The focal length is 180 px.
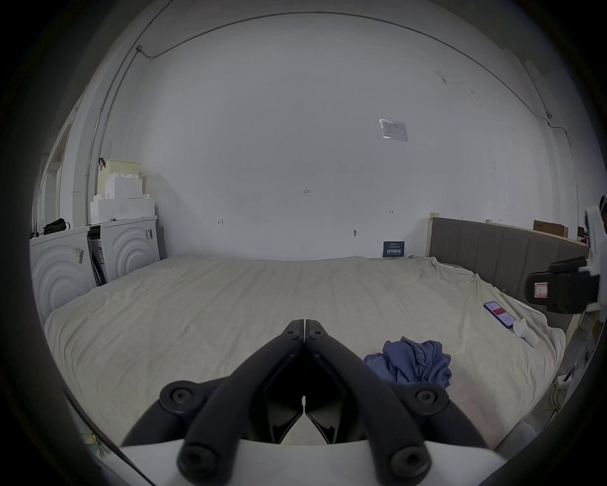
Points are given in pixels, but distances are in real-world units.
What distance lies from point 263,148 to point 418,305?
1.281 m

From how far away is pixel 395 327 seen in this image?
0.450 meters

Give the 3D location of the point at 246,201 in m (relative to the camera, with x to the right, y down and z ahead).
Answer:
(-0.412, -0.302, 1.209)

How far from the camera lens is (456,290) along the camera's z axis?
0.580m

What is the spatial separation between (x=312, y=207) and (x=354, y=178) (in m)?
0.358

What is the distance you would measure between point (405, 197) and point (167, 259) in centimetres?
184.4

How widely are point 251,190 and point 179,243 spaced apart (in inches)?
31.13

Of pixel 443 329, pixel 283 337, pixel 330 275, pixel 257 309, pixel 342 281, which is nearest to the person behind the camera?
pixel 283 337

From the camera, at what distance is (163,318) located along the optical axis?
44.1 cm

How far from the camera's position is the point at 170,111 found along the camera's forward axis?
3.441 feet

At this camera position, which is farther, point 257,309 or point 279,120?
point 279,120

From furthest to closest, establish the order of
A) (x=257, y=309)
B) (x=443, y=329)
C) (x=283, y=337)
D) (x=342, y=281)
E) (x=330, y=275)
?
(x=330, y=275) > (x=342, y=281) > (x=257, y=309) > (x=443, y=329) > (x=283, y=337)

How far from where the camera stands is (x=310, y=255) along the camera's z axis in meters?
1.262

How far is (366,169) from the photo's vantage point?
1.141 metres

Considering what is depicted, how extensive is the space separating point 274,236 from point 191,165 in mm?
906

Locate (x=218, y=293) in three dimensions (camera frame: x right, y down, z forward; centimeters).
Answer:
(-34.7, 20.2, 65.8)

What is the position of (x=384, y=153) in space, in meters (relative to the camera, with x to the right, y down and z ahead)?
(0.585, -0.652, 1.111)

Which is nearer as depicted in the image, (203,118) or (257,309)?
(257,309)

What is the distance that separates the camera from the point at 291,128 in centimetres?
109.9

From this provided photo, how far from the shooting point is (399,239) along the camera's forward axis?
1.219 m

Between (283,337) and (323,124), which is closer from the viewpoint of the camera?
(283,337)

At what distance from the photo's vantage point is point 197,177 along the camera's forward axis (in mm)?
1184

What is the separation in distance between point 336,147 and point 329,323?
3.629 feet
